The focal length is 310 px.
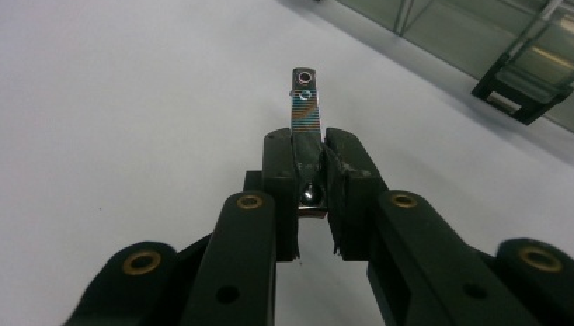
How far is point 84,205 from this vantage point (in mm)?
143

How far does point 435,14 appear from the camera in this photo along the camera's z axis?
5.03 inches

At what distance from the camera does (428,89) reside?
0.14 metres

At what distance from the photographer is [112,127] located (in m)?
0.15

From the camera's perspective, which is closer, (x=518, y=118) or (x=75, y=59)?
(x=518, y=118)

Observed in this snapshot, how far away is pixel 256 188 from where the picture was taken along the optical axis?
0.09 m

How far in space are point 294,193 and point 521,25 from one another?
4.04 inches

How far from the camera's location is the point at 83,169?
5.87 inches

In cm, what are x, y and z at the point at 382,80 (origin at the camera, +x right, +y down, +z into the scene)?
(4.7, -4.0, 14.9)

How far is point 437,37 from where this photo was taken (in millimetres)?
138

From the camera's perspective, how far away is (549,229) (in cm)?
12.0

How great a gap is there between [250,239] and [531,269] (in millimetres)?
53

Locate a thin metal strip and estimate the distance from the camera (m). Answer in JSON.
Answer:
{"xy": [303, 104], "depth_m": 0.125}

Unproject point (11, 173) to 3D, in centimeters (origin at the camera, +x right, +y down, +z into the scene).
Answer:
(-13.9, 0.5, 15.2)

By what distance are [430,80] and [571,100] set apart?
2.07 inches

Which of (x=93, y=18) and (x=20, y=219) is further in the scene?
(x=93, y=18)

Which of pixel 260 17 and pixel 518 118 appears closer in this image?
pixel 518 118

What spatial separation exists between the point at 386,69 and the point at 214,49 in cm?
9.1
